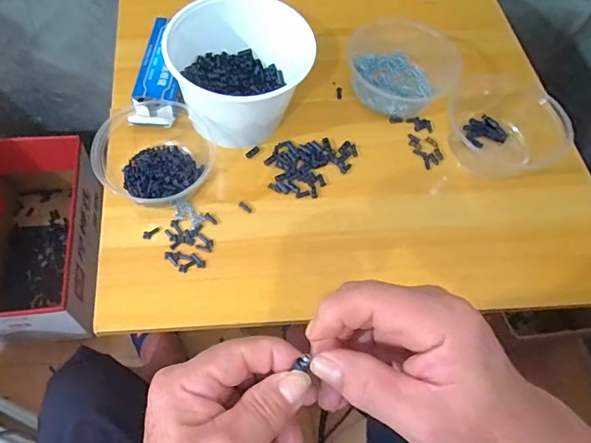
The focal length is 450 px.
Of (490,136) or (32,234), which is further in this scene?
(32,234)

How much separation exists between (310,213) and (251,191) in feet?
0.241

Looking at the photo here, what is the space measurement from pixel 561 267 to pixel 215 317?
0.397 m

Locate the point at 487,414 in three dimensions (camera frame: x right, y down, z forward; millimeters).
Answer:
(85, 88, 223)

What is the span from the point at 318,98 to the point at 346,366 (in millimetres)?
442

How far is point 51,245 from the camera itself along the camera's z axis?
97.4 centimetres

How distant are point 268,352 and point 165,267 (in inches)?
10.44

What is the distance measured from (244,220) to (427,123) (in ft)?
0.901

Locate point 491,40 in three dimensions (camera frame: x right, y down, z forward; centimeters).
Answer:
(26.7, -25.4, 68.0)

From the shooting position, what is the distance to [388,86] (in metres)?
0.623

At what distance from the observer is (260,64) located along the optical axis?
1.913 ft

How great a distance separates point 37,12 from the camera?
709 millimetres

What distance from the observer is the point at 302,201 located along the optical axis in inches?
21.08

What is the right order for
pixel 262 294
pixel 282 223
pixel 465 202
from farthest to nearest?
pixel 465 202 > pixel 282 223 > pixel 262 294

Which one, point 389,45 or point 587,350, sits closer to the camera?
point 389,45

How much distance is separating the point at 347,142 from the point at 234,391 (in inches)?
15.59

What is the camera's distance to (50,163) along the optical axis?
93.3 cm

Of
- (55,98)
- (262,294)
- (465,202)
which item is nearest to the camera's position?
(262,294)

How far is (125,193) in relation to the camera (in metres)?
0.498

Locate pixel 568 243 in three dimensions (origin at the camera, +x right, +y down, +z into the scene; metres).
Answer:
(0.308, 0.025, 0.577)

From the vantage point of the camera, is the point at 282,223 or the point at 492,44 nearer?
the point at 282,223

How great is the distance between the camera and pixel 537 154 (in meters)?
0.583

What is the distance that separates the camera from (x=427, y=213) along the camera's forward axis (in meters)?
0.557
